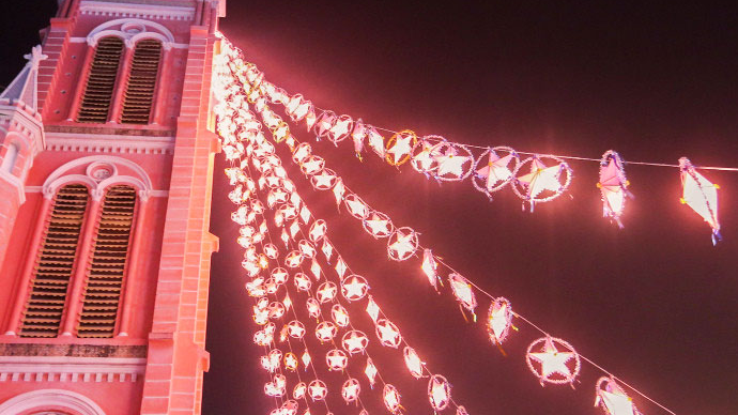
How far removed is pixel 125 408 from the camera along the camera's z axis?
541 inches

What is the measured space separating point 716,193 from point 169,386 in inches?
421

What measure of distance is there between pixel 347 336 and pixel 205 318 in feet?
23.6

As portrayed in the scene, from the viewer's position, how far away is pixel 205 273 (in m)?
18.0

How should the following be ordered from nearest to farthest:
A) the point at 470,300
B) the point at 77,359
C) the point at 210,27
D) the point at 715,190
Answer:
the point at 715,190, the point at 470,300, the point at 77,359, the point at 210,27

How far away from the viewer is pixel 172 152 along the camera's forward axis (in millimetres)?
18659

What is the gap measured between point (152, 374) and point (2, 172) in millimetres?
5823

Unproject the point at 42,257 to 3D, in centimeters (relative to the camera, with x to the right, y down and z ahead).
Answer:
(-710, 108, 1616)

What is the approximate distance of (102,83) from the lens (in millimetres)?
20373

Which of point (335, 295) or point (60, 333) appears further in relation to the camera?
point (60, 333)

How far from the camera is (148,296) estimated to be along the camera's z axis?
51.7 ft

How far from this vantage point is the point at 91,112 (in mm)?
19551

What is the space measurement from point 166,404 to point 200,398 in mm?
1549

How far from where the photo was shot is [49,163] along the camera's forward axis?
17.9 m

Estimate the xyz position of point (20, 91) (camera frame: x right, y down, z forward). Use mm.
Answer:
(-8264, -2740, 17855)

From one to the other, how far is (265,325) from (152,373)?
238 cm

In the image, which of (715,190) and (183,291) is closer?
(715,190)

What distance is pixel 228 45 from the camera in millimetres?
21364

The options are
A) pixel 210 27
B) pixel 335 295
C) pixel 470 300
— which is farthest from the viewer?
pixel 210 27

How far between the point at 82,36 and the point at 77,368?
11.4 meters

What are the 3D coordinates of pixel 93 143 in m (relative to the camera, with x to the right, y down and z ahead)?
(-6.79, -1.56, 18.52)

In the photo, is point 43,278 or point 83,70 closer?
point 43,278

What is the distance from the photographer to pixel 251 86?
15111 mm
